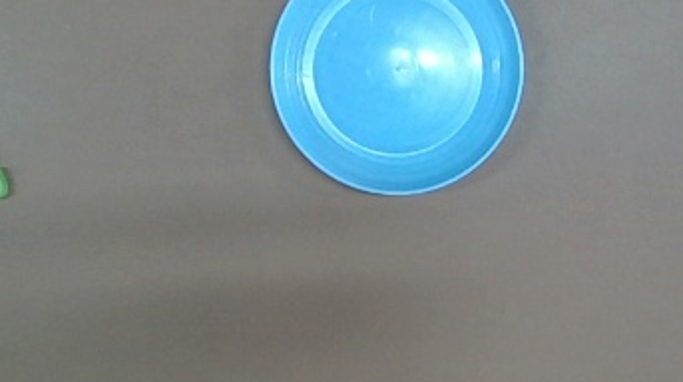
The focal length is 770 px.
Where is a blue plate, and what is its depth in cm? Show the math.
Pixel: (397, 50)
Endpoints: (271, 68), (522, 68)
Span in the image = 522 - 271 = 251 px
Physical span ≈ 19.7 cm
Depth = focal length * physical span / span in the image = 770 * 19.7 / 251 = 60.4 cm
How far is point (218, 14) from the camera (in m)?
0.625
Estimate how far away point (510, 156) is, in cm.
62.8
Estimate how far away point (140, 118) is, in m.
0.626
